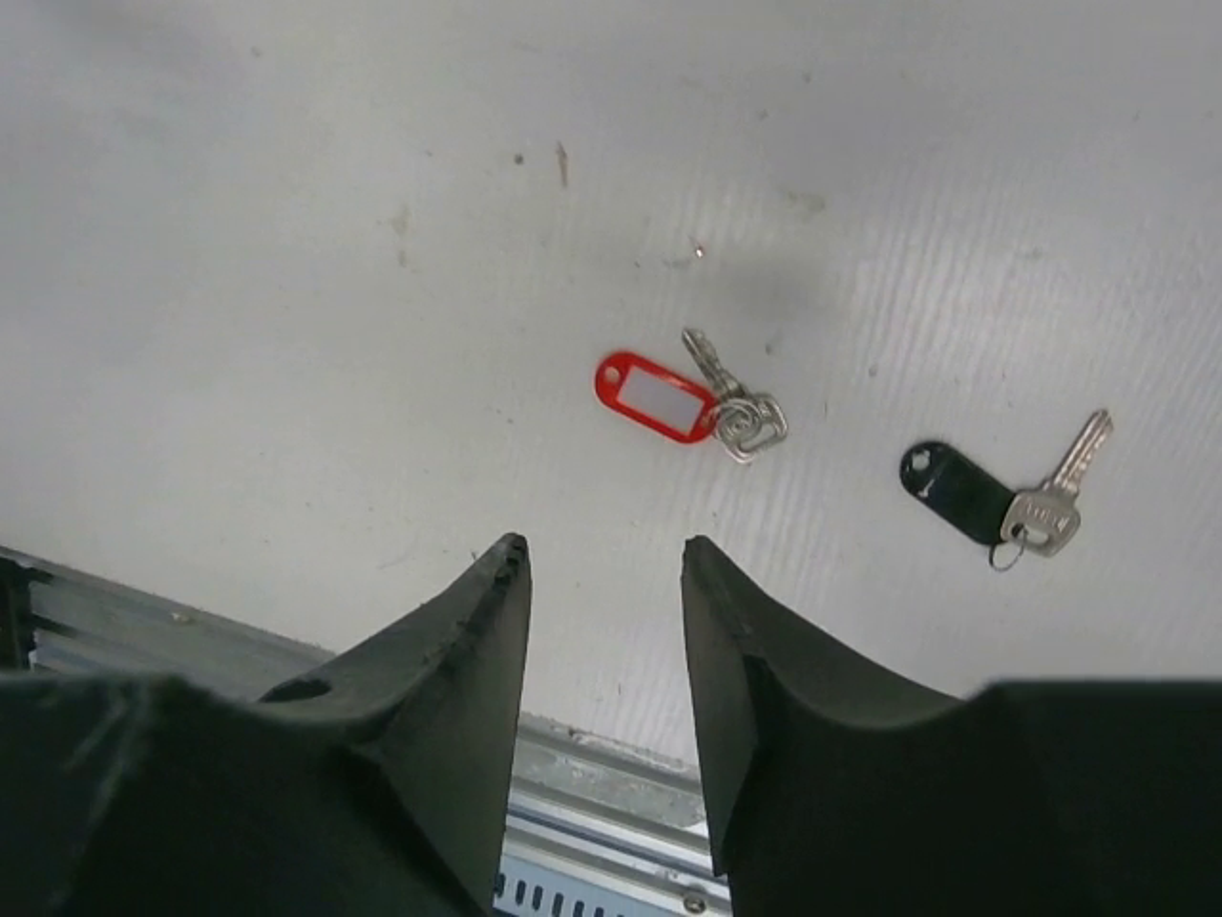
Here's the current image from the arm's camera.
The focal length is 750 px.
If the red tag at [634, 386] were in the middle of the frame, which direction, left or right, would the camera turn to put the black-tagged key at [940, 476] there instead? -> right
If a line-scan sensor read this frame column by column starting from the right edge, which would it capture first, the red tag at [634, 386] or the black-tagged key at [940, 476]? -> the black-tagged key
